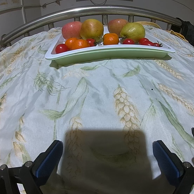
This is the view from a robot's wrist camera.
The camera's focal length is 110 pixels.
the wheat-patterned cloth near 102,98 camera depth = 141mm.
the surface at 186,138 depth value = 93mm.
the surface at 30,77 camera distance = 197mm.
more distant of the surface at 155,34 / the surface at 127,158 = The surface at 155,34.
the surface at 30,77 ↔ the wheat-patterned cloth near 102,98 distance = 164mm.
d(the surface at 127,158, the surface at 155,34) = 507mm.
